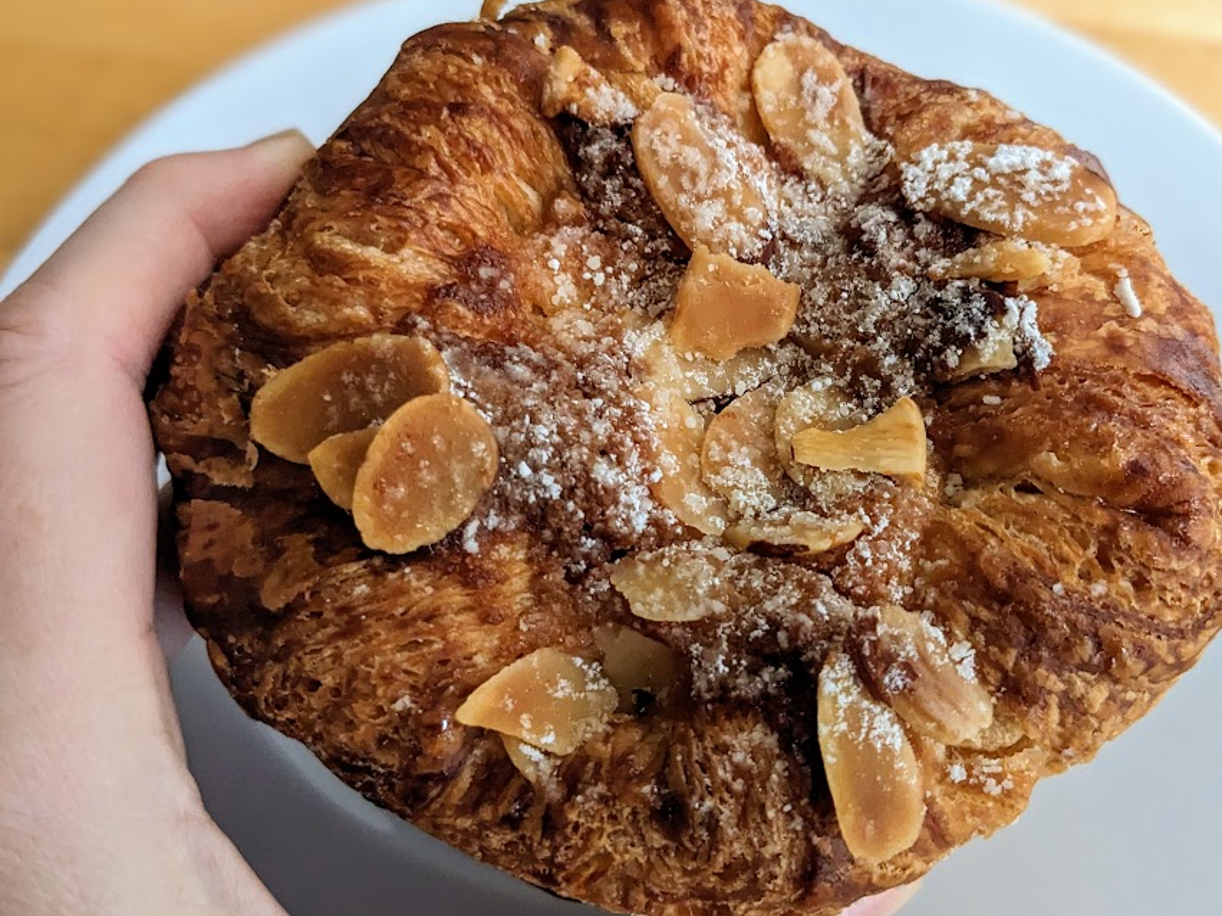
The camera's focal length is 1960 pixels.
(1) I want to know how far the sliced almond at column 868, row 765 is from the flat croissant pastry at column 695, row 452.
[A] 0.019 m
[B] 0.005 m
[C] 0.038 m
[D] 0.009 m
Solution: C
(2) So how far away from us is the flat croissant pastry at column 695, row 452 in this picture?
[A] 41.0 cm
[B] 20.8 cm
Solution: B
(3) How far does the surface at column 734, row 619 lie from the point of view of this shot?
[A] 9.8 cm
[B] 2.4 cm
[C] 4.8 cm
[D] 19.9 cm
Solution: D
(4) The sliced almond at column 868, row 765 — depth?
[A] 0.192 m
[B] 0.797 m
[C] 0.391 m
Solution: A
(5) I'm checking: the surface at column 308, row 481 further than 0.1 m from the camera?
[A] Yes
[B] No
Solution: A
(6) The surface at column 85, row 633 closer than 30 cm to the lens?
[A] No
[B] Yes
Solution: B
